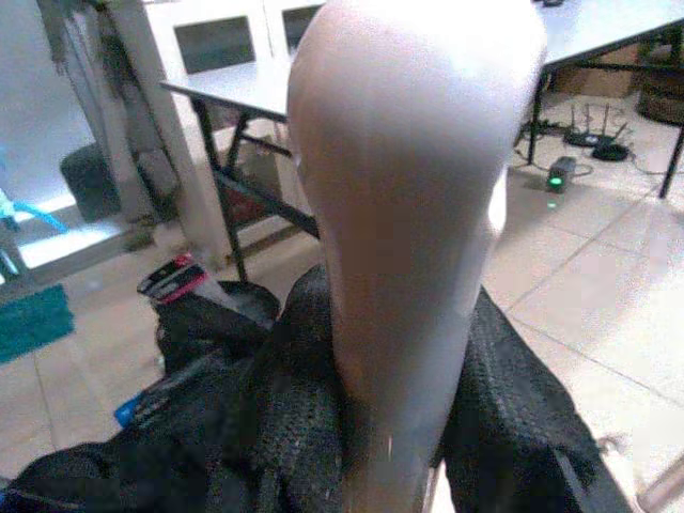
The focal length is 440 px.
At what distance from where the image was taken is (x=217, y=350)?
805mm

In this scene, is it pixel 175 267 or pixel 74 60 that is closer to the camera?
pixel 175 267

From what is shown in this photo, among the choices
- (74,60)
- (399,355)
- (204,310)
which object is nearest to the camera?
(399,355)

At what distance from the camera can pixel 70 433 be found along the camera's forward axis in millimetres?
957

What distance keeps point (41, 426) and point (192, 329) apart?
485 mm

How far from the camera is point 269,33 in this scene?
1.23 m

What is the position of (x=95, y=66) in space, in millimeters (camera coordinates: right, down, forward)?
(-727, -559, 1273)

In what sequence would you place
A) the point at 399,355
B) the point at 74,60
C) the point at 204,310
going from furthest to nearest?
1. the point at 74,60
2. the point at 204,310
3. the point at 399,355

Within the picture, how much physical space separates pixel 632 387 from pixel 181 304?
3.099 ft

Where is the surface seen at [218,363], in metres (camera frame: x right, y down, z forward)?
(-0.228, 0.196, 0.795)

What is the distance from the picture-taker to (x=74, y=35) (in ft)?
4.11

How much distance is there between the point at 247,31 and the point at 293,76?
129.6 centimetres

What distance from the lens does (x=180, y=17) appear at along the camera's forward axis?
1078mm

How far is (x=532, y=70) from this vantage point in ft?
0.20

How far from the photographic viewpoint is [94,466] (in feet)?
1.83

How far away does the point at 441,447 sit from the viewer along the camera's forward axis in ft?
0.22

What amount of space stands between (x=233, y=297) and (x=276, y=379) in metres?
0.97

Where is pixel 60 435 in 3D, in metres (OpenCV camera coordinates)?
(-0.621, 0.393, 0.955)

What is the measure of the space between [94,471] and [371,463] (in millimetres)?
622

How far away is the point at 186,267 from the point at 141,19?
26.42 inches

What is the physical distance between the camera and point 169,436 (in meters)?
0.69

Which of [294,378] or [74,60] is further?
[74,60]
